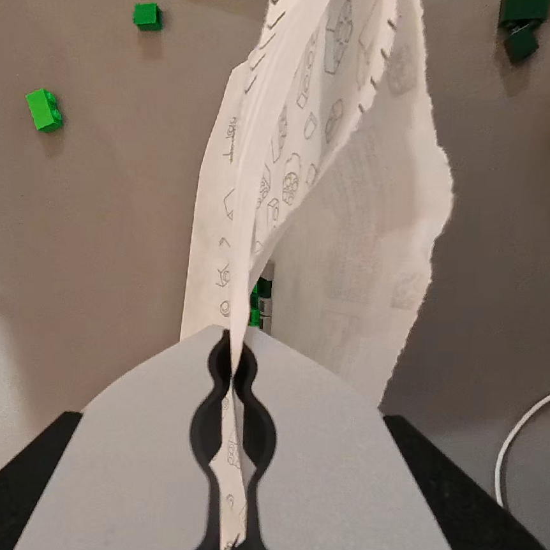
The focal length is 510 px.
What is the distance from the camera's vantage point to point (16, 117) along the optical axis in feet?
0.86

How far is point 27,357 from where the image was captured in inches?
10.60

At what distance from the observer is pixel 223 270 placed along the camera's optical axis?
0.21 metres

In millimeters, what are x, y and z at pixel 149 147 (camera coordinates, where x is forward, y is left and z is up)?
(257, 62, 57)

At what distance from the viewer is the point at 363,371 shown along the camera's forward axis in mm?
139

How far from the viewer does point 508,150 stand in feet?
0.79

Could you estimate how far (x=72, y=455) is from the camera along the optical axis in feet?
0.26

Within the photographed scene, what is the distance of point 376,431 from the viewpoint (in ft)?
0.30

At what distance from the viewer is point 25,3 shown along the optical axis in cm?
26.0

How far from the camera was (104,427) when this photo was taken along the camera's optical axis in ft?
0.28
